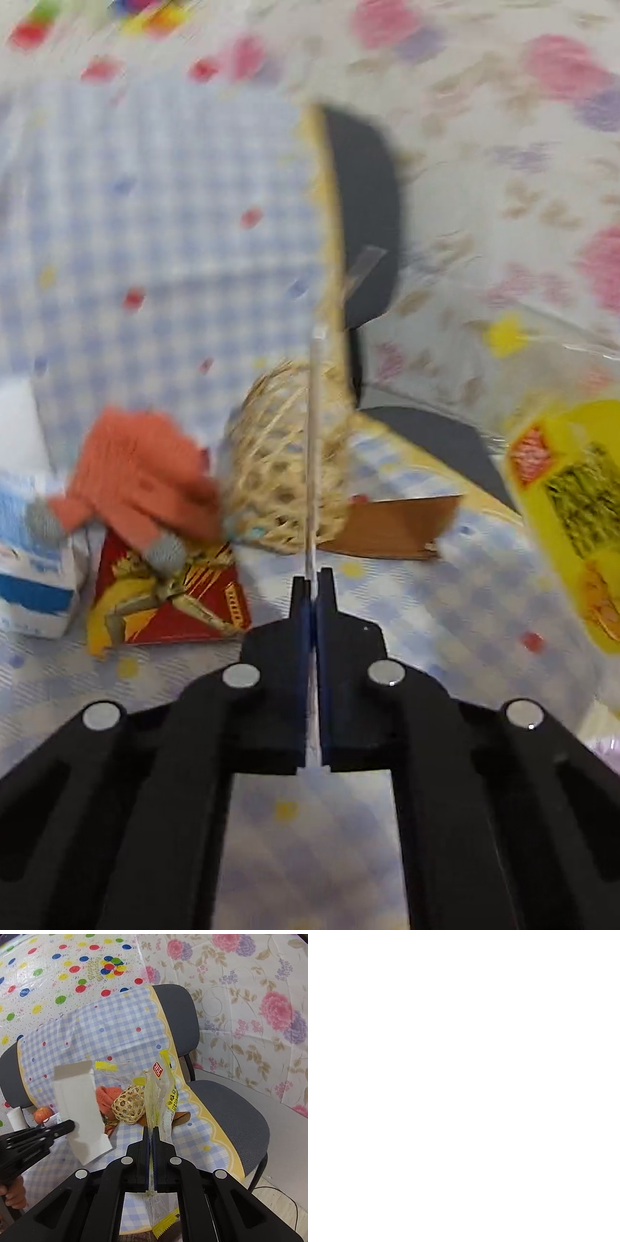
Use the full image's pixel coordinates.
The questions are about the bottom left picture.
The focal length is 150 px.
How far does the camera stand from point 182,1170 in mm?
64

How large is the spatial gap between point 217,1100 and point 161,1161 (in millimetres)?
299

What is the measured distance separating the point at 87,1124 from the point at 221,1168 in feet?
0.747

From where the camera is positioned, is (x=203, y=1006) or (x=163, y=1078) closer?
(x=163, y=1078)

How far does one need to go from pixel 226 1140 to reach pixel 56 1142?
0.398 m

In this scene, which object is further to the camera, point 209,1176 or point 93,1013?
point 93,1013

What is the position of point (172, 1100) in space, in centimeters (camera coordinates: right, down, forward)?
(1.9, 1.3, 15.3)

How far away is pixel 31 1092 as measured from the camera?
0.412 meters

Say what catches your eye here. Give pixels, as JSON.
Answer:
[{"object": "clear plastic bag", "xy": [160, 1095]}]

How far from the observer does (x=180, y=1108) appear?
35.0cm

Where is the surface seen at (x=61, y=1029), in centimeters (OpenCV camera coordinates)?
(-30.4, -20.0, 39.0)

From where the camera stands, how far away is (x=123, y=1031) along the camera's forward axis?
16.86 inches

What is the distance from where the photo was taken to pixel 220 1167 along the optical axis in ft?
0.610

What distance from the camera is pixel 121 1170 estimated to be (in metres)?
0.064

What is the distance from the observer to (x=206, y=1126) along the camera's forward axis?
0.891ft

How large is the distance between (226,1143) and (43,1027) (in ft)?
2.065

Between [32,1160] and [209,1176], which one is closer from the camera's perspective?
[209,1176]

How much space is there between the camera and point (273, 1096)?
35.5cm
